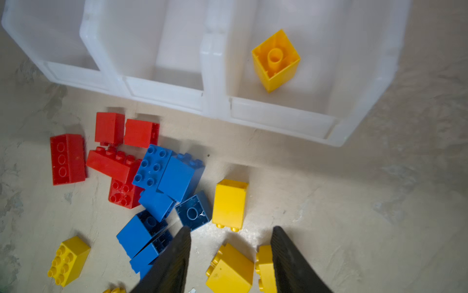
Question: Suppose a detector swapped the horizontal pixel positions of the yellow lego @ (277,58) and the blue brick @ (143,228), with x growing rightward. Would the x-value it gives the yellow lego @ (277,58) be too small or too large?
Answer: too small

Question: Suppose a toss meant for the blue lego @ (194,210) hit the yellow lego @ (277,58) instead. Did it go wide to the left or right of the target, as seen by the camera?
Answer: right

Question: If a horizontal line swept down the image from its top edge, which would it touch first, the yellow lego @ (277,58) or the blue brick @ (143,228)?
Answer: the yellow lego

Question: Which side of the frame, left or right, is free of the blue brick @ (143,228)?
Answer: right

